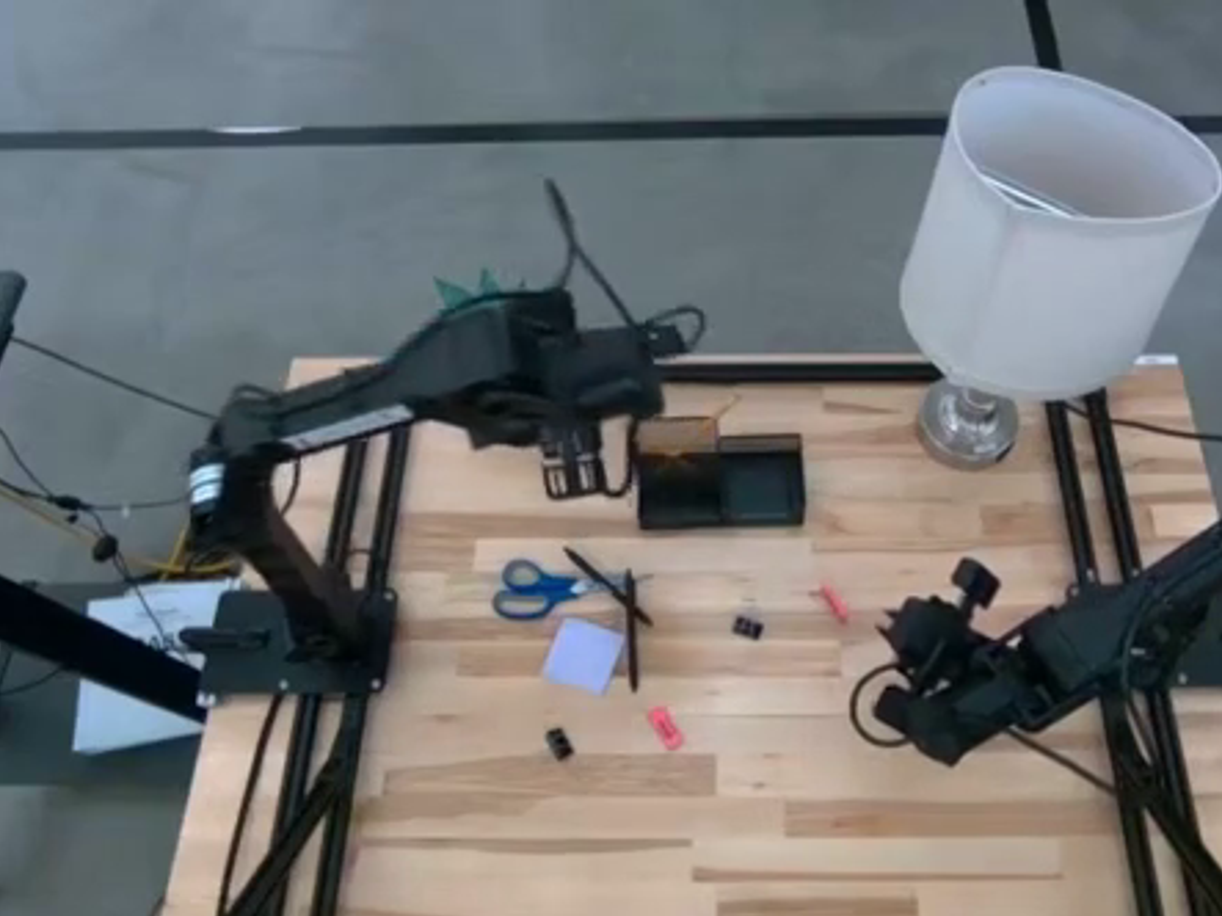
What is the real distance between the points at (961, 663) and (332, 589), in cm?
63.2
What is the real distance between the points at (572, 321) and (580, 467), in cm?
12.9
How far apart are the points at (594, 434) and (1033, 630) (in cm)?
42.0
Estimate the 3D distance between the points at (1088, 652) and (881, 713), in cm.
21.6
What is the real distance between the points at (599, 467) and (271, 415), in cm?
27.0
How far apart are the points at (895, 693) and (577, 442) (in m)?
0.385
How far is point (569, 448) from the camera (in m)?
0.790
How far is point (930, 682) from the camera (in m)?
0.867
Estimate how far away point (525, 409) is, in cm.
62.5
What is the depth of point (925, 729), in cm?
76.2
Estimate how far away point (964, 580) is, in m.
0.861
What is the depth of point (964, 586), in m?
0.860
